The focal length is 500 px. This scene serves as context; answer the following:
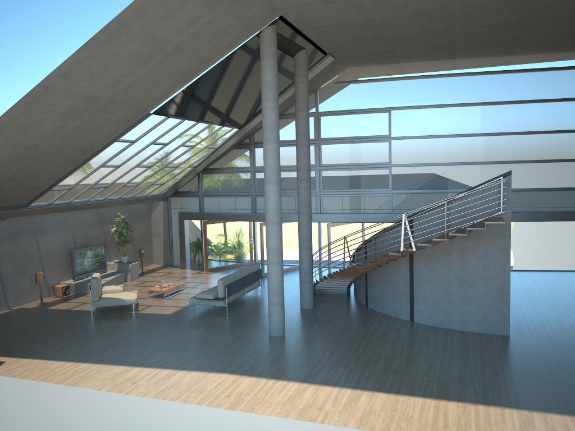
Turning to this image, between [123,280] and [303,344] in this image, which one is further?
[123,280]

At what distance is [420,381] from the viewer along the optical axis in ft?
28.8

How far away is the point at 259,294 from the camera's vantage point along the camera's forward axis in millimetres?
15314

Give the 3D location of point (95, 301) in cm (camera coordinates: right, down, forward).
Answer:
(-521, 233, 1348)

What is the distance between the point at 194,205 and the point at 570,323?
527 inches

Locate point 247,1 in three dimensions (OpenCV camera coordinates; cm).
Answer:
(-76, -409, 951)

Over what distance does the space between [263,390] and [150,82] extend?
668 centimetres

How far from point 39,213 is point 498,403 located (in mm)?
12648

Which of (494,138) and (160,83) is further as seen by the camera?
(494,138)

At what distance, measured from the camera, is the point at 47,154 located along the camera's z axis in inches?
445

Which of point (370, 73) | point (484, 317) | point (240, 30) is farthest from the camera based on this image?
point (370, 73)

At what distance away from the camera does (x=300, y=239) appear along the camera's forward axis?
44.3 ft

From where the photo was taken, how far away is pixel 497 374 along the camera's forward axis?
8.95 metres

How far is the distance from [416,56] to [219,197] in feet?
28.4

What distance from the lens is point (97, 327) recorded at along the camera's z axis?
12.4 metres

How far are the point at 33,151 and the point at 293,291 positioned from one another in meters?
8.37

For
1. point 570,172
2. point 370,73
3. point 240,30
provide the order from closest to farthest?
1. point 240,30
2. point 570,172
3. point 370,73

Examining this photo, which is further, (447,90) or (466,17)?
(447,90)

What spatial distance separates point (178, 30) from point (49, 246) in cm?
968

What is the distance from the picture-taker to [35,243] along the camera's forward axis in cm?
1532

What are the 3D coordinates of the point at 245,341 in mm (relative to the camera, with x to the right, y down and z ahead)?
(-933, 2811, 11104)

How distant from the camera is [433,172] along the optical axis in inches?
639

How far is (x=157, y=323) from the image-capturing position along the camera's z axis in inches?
498
